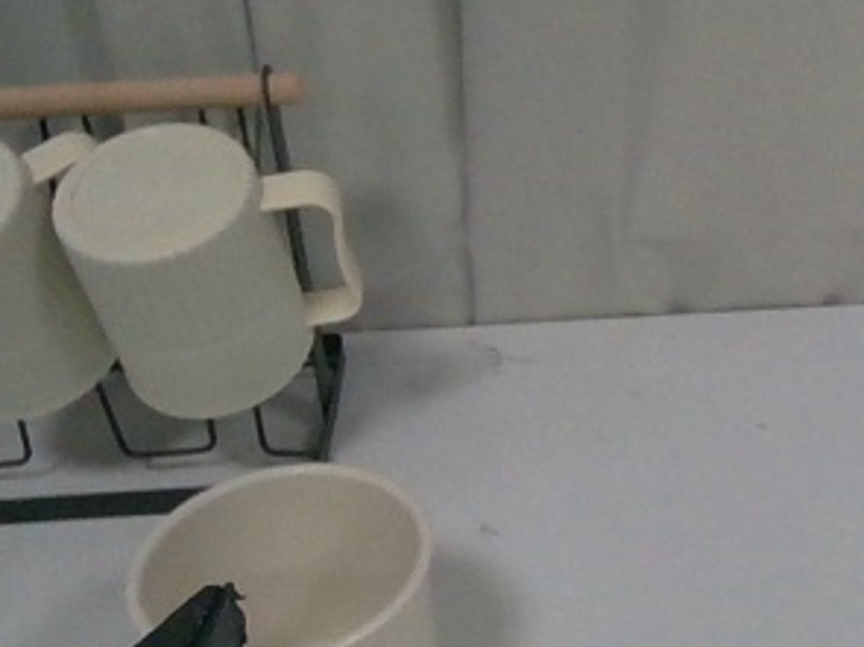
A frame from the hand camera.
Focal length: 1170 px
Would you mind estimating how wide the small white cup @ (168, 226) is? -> 99 millimeters
